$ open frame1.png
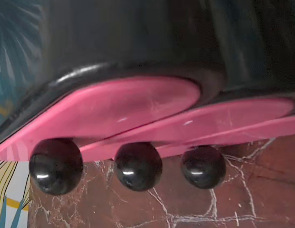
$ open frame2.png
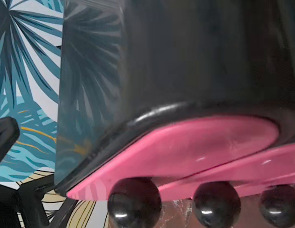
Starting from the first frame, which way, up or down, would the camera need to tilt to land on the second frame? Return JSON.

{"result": "up"}

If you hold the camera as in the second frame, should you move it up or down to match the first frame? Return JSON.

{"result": "down"}

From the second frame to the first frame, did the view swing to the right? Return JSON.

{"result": "yes"}

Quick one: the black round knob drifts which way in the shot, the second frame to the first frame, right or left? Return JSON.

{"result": "left"}

